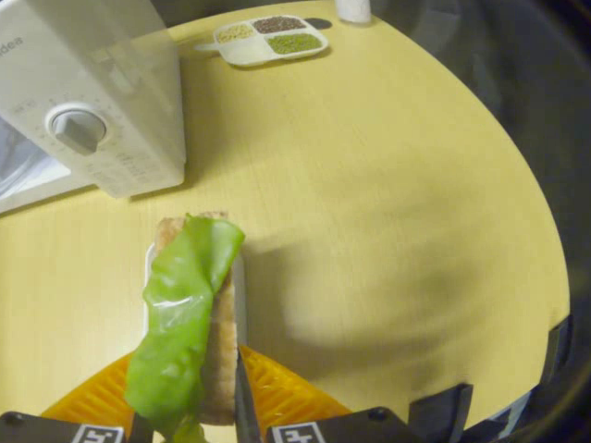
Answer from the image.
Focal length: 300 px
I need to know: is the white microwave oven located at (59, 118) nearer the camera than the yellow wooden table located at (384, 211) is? yes
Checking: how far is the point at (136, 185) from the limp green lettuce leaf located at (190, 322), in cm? 19.8 cm
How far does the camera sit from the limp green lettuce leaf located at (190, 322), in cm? 9.9 cm
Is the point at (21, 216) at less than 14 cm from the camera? no
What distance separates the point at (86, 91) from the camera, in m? 0.131 m
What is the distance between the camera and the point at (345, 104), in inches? 12.2 in
